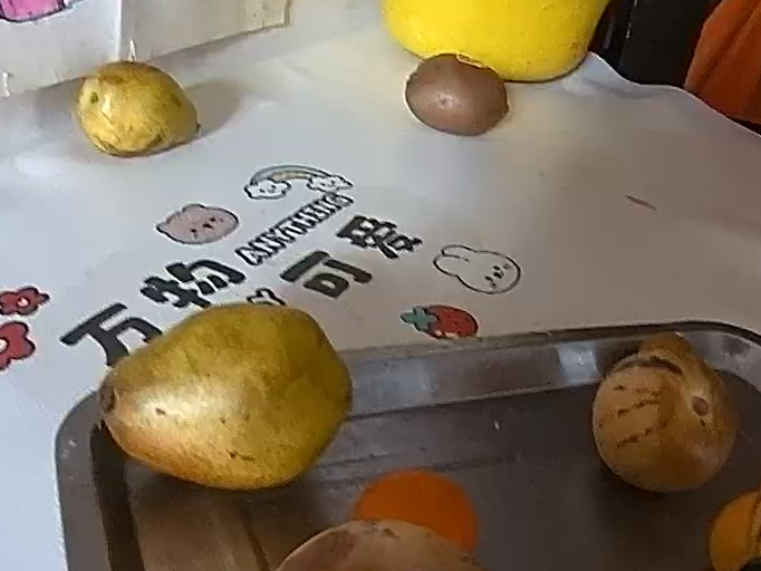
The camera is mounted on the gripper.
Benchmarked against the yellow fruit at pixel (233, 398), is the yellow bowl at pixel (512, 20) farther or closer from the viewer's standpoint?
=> Farther
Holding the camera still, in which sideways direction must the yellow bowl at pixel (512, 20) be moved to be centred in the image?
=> Left
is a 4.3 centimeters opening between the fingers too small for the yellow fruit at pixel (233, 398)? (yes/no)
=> Yes
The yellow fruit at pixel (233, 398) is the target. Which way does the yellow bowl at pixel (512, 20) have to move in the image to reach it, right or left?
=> Left
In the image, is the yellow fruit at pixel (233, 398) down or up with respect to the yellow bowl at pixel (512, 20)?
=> Down
